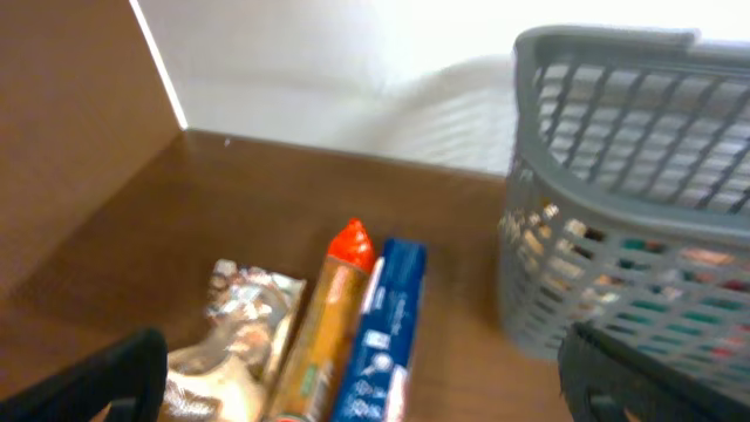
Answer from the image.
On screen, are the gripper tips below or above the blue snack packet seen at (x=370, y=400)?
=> Above.
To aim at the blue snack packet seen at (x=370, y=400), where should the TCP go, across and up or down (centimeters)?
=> 0.5 cm left and 22.5 cm down.
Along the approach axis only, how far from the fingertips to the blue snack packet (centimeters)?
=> 15.7 cm.
